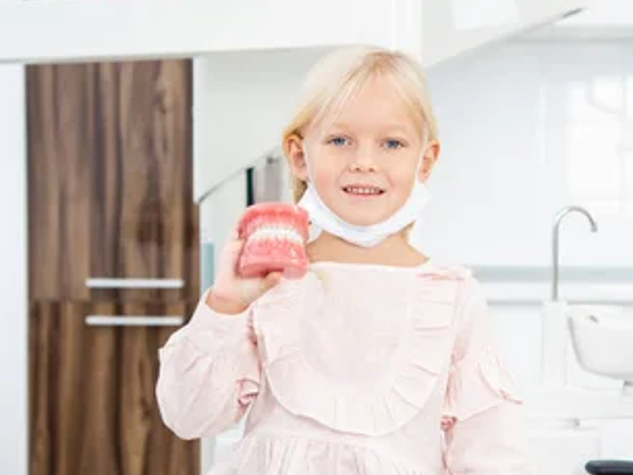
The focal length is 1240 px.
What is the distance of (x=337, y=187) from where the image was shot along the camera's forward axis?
54.4 inches

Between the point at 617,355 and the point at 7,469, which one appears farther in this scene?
the point at 7,469

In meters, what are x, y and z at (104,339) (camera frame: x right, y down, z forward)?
(-0.49, 0.24, 2.95)

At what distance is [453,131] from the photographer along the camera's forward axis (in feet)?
12.0

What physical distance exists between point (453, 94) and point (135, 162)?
1.12 metres

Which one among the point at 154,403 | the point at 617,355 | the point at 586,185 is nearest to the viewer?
the point at 617,355

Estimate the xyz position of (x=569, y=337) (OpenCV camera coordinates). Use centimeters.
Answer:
(48, 19, 231)

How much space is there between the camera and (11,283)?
297 centimetres

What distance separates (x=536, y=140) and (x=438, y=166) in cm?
30

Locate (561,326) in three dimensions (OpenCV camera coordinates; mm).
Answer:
(450, 163, 2249)

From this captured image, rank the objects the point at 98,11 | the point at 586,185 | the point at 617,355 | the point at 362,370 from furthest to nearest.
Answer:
the point at 586,185
the point at 617,355
the point at 98,11
the point at 362,370

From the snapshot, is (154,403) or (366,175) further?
(154,403)

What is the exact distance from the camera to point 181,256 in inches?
115

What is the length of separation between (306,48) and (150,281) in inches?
56.4

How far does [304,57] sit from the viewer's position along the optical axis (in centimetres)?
164

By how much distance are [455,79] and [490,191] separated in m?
0.35

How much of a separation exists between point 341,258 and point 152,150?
1.59 meters

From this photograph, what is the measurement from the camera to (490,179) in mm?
3648

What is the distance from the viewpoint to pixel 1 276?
298cm

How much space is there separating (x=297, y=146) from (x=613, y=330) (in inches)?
31.6

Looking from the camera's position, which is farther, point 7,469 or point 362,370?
point 7,469

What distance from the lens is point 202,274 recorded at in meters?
2.91

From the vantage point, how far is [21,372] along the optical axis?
2981mm
